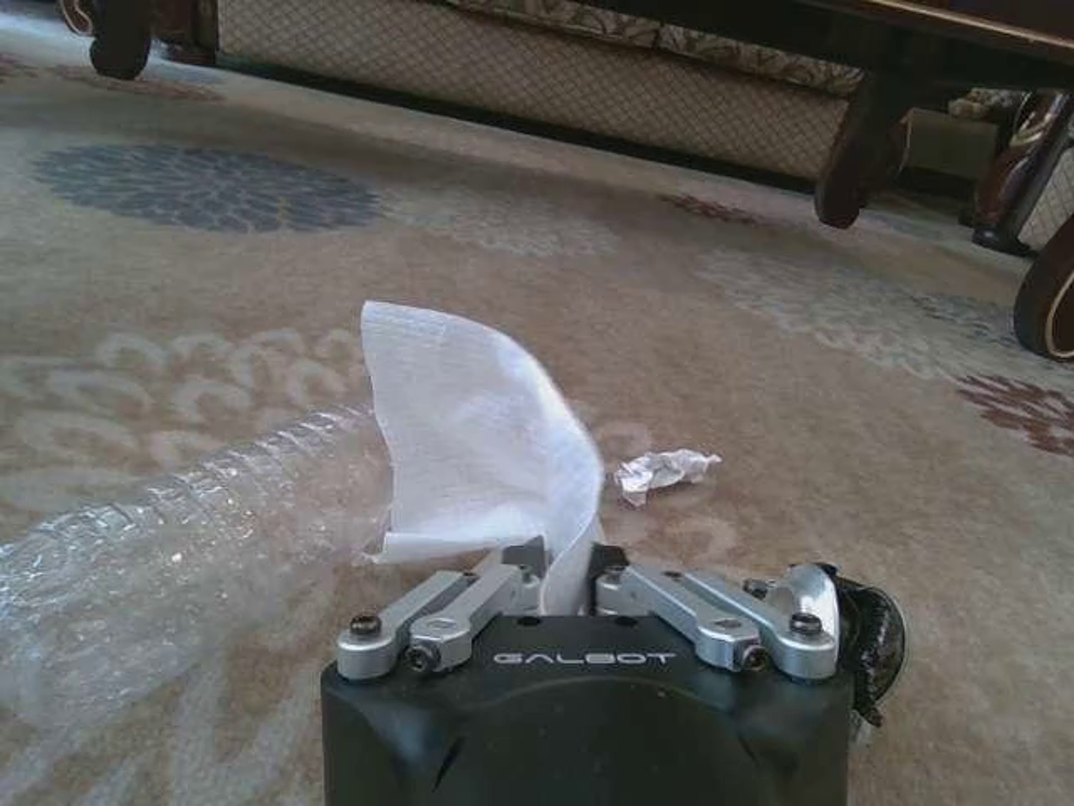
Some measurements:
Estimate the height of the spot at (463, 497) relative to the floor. 1.8 inches.
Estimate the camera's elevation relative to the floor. 8.1 inches.
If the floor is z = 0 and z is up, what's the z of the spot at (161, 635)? 0.0 inches.
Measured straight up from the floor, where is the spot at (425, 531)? 1.2 inches.
